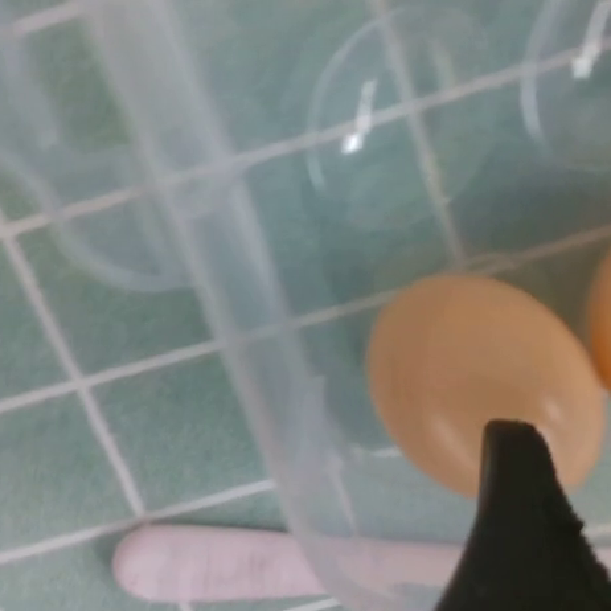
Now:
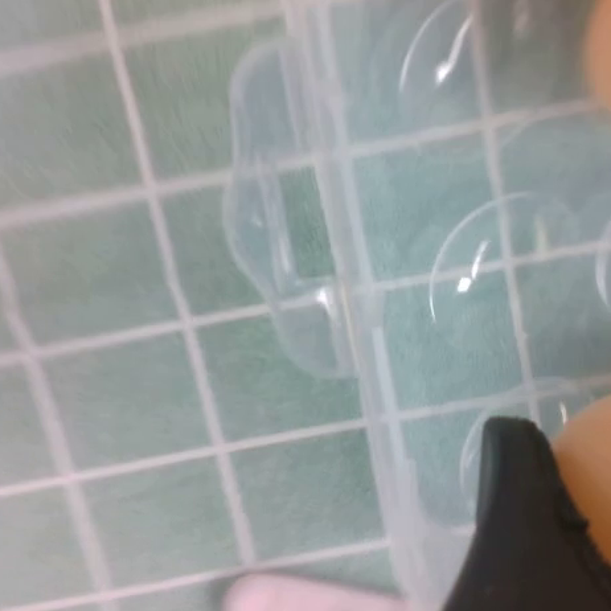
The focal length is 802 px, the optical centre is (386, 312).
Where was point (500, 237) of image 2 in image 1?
[394, 73]
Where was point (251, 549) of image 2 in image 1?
[139, 498]
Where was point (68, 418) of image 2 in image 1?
out of view
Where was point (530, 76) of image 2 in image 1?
out of view
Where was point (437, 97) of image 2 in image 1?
out of view
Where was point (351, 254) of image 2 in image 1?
[202, 116]
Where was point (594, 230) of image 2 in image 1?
[518, 49]
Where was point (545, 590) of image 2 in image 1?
on the gripper
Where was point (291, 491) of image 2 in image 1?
[177, 425]
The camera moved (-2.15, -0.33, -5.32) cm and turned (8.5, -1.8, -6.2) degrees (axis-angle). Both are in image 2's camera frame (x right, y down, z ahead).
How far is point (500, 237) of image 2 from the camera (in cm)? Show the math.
Match in image 1: (394, 73)
Lens distortion: small
With the camera's turn undone = (394, 73) rotated by (-8.5, 1.8, 6.2) degrees = (437, 201)
Parallax in x = 437 − 500 = -63 px
Pixels from centre = 437 − 386 = 51 px
Depth = (focal length × move right − pixels from centre × move ahead) / parallax = (802 × (-2.15) − 51 × (-5.32)) / (-63) = (-1724.3 − (-271.32)) / (-63) = -1452.98 / (-63) = 23.1 cm
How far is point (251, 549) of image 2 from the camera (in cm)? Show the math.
Match in image 1: (139, 498)
Lens distortion: small
With the camera's turn undone = (139, 498) rotated by (-8.5, 1.8, 6.2) degrees = (130, 598)
Parallax in x = 130 − 251 = -121 px
Pixels from centre = 130 − 386 = -256 px
Depth = (focal length × move right − pixels from centre × move ahead) / parallax = (802 × (-2.15) − (-256) × (-5.32)) / (-121) = (-1724.3 − 1361.92) / (-121) = -3086.22 / (-121) = 25.5 cm
